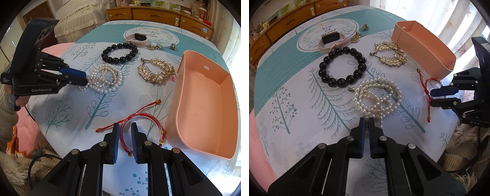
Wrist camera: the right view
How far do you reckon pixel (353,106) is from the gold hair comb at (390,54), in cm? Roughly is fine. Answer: 13 cm
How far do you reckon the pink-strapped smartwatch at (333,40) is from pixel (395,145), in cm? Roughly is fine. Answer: 24 cm
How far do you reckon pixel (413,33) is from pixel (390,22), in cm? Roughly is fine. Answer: 9 cm
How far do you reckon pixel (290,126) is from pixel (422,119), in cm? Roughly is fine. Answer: 23 cm
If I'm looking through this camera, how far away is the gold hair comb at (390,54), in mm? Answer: 182 mm
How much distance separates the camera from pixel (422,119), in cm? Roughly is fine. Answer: 13 cm
